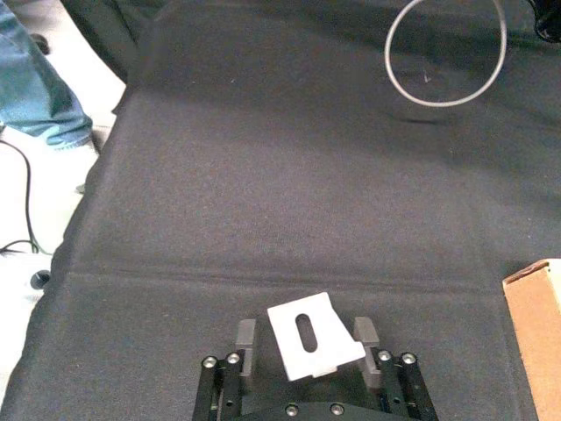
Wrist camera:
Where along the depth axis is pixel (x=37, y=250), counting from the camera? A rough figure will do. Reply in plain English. I'd estimate 99 cm.
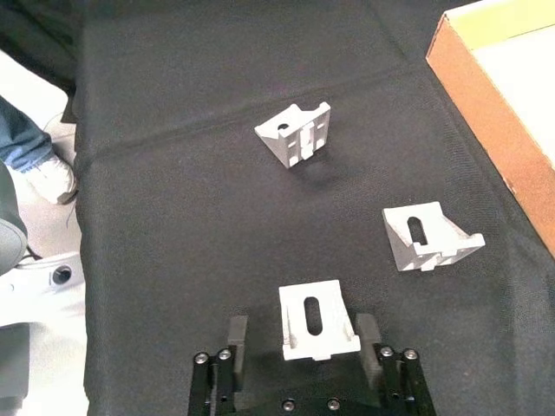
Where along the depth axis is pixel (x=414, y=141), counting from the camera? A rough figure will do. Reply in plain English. I'd estimate 24 cm.
